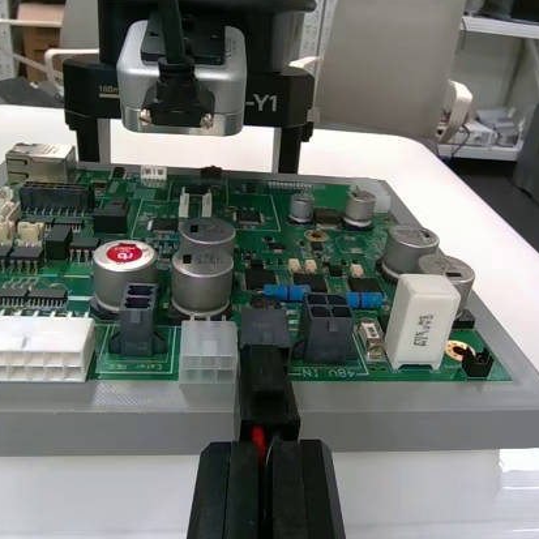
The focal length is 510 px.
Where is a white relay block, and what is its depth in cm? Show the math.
Position in the image: (423, 315)
Edge pixels: (411, 363), (432, 276)
Span in pixels = √((432 - 411)² + (363 - 276)²) = 89 px
Actual span ≈ 2.4 cm
Depth = focal length × actual span / span in pixels = 510 × 2.4 / 89 = 13.8 cm
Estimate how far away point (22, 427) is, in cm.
11.5
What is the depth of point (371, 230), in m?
0.212
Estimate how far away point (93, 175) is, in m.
0.240
